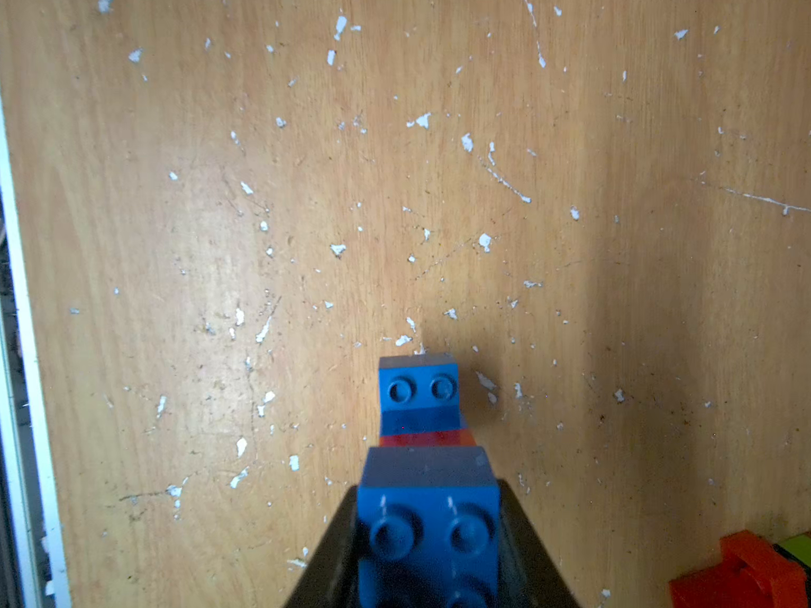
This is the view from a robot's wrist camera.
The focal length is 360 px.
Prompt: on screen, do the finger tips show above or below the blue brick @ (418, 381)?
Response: below

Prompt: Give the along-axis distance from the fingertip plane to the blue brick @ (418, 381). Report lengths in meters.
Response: 0.043m

